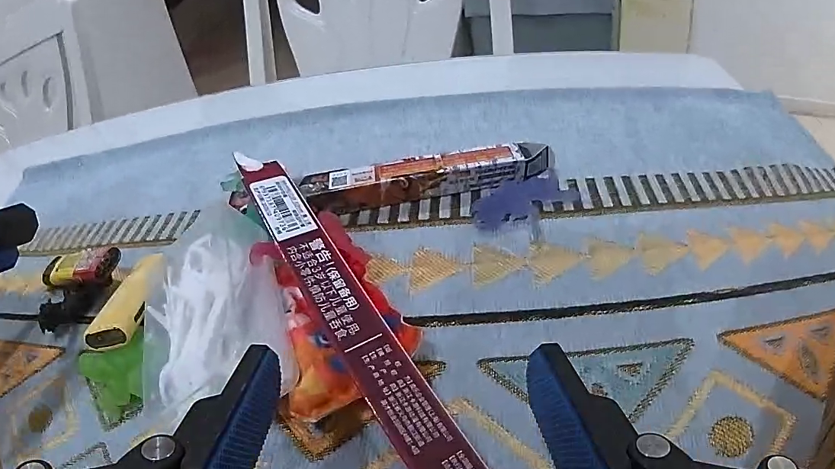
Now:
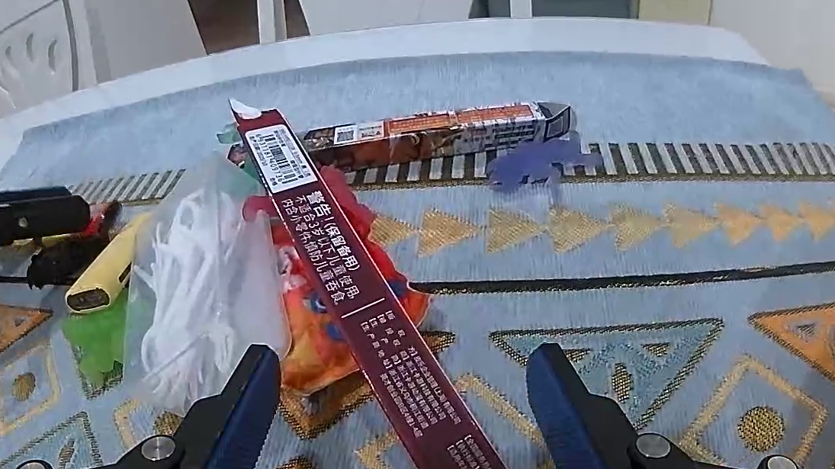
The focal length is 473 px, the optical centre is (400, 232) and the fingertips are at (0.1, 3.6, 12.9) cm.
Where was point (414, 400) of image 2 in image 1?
[411, 422]
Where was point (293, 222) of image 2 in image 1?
[297, 267]
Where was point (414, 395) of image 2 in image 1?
[411, 417]
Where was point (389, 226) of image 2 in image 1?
[382, 265]
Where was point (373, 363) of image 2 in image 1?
[374, 391]
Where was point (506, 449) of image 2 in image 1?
[494, 463]
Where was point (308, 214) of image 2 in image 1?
[311, 260]
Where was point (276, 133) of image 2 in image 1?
[278, 184]
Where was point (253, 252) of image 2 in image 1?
[260, 293]
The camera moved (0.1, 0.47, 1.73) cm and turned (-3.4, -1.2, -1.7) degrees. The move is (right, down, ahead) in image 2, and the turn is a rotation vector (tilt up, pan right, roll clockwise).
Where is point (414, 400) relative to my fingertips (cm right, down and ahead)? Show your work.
In image 1: (411, 422)
Lens distortion: small
Without the rotation = (411, 422) rotated by (3.4, 1.2, 1.7) degrees = (415, 391)
Disparity in y = 391 − 400 = -9 px, too small to triangulate
Estimated depth ≈ 11.3 cm
Right of the camera ≈ 0.4 cm
Down from the camera ≈ 4.2 cm
From the fingertips = (right, down, depth) − fingertips = (0.4, 4.2, 11.3) − (0.1, 3.6, 12.9) = (0.3, 0.6, -1.6) cm
Between the fingers? yes
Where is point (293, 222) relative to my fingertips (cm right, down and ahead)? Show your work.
In image 1: (297, 267)
Lens distortion: small
Without the rotation = (297, 267) rotated by (3.4, 1.2, 1.7) degrees = (307, 236)
Disparity in x = 307 − 293 = 14 px
Pixels from centre = 307 − 400 = -93 px
Depth = (focal length × move right − pixels from centre × move ahead) ÷ disparity = (473 × 0.1 − (-93) × 1.73) ÷ 14 = (47.3 − (-160.89)) ÷ 14 = 208.19 ÷ 14 = 14.9 cm
Right of the camera = (x − centre x) × depth ÷ focal length = (293 − 400) × 14.9 ÷ 473 = -3.4 cm
Down from the camera = (y − centre y) × depth ÷ focal length = (222 − 232) × 14.9 ÷ 473 = -0.3 cm
From the fingertips = (right, down, depth) − fingertips = (-3.4, -0.3, 14.9) − (0.1, 3.6, 12.9) = (-3.5, -3.9, 2.0) cm
Between the fingers? no
